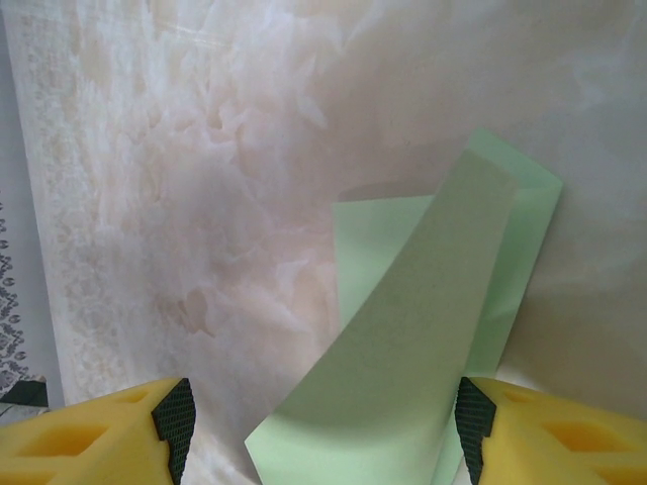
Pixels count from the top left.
Checking alignment with the paper located at (425, 323): does the arm go left or right?
right
Up or down in my own frame, to aim at the paper located at (425, 323)?
up
how far away is the paper located at (425, 323) from the camera in this shot
9.0cm
